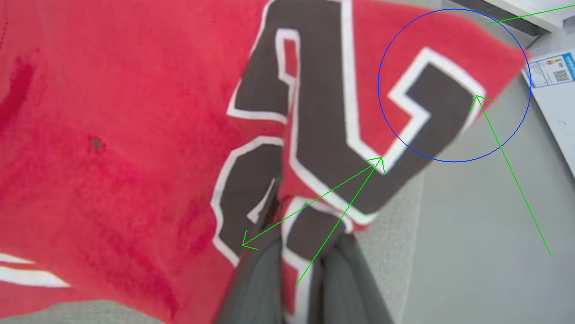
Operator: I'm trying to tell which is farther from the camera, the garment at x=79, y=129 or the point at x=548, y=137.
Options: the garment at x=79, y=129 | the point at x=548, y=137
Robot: the point at x=548, y=137
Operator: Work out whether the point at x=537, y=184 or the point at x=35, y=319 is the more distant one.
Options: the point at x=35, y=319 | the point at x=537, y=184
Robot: the point at x=537, y=184
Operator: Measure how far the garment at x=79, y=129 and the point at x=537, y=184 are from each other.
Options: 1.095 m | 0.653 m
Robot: 1.095 m
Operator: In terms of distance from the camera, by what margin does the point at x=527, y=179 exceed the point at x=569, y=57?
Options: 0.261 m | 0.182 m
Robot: 0.182 m
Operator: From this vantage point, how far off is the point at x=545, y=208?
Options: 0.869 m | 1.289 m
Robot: 0.869 m
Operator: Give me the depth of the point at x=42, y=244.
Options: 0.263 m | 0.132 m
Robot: 0.132 m
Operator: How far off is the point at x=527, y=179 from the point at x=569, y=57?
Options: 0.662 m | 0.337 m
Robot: 0.337 m
